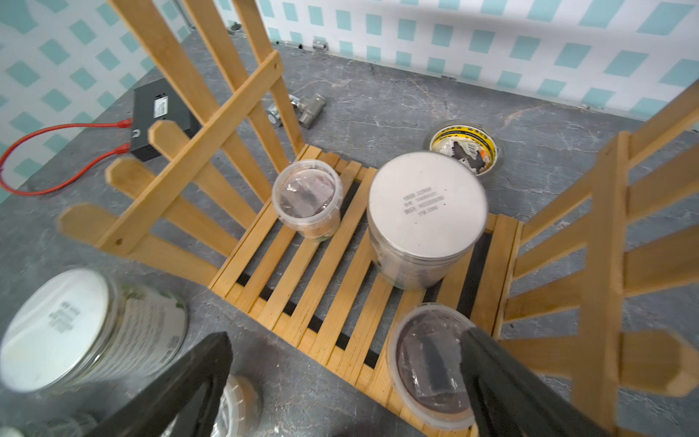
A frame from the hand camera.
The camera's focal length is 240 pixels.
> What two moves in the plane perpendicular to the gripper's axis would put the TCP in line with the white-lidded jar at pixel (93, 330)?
left: 19.6 cm; down: 7.4 cm
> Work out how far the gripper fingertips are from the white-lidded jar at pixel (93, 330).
about 22.0 cm
